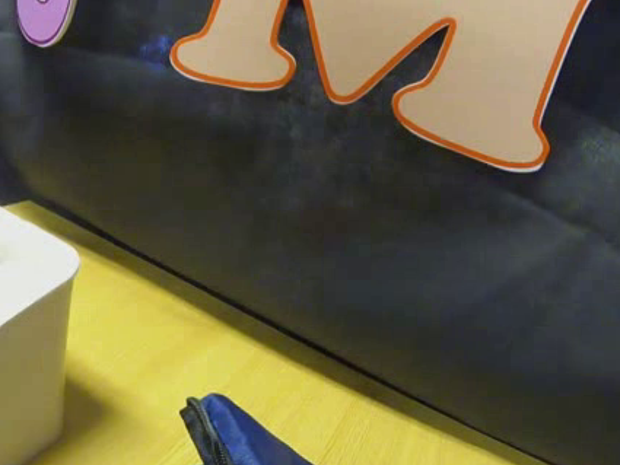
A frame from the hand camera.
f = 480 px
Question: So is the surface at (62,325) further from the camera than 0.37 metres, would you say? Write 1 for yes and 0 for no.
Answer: 0

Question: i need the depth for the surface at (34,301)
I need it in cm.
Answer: Approx. 25.1 centimetres.

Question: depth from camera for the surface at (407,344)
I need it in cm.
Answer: Approx. 50.5 centimetres.

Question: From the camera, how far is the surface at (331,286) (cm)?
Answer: Approx. 51.0 centimetres.

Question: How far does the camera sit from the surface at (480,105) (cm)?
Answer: Approx. 37.8 centimetres.

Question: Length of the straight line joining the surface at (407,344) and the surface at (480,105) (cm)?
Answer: Approx. 30.1 centimetres.

